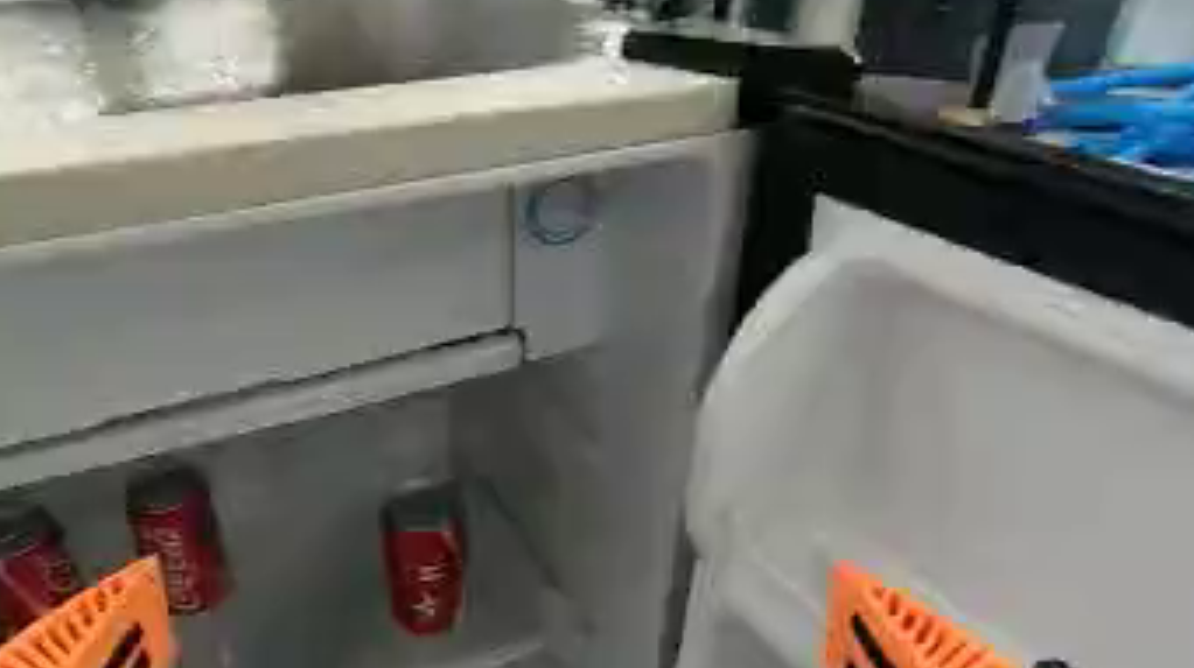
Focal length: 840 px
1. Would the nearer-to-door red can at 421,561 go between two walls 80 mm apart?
yes
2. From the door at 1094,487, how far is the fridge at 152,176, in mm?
310 mm
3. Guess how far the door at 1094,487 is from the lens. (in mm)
264 mm
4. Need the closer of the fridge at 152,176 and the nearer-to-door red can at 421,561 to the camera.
the fridge
